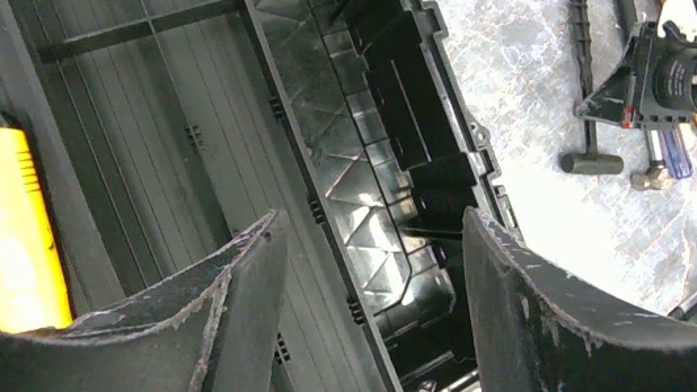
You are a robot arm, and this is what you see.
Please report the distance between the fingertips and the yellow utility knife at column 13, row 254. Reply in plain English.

About 17.1 cm from the yellow utility knife at column 13, row 254.

